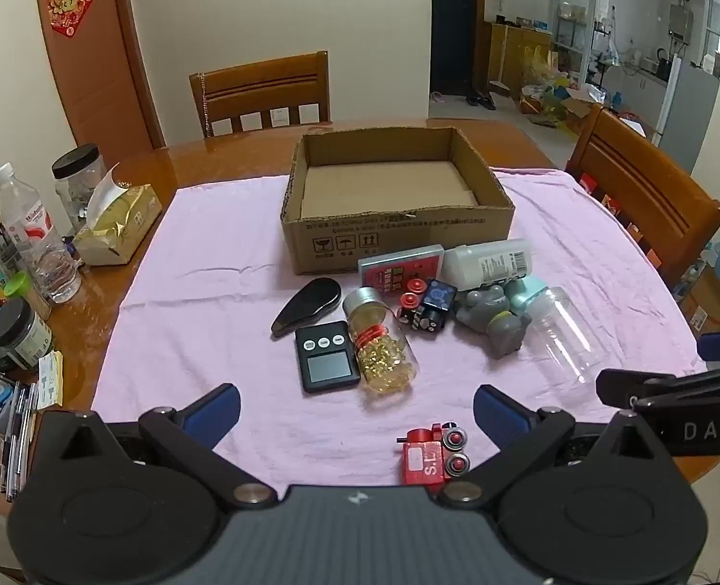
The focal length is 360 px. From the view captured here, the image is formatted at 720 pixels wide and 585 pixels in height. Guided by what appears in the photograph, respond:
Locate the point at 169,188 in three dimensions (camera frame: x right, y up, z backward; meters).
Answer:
(-0.351, 0.194, -0.574)

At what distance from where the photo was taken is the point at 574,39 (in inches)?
105.17

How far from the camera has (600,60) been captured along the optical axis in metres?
2.814

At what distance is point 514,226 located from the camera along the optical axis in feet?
1.501

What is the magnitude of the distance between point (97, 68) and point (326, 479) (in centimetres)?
211.9

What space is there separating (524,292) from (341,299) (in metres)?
0.195

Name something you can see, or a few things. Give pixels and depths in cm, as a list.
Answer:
- tissue pack (119,229): 41.6 cm
- wooden table (193,156): 66.1 cm
- pink cloth (193,316): 36.8 cm

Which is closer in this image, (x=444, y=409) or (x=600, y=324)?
(x=444, y=409)

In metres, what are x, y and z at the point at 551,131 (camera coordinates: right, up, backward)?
(1.731, 1.464, -2.672)

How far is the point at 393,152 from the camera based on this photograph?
55.1cm

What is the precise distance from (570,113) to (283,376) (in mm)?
3465

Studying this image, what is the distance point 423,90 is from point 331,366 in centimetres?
220.7

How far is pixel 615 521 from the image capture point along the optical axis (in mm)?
40

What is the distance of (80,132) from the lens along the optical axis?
1.128 meters

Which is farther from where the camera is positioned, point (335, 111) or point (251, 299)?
point (335, 111)

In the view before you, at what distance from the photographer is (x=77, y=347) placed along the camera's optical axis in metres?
0.339

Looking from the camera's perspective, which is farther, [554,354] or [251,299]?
[251,299]

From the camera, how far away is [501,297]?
32.5cm
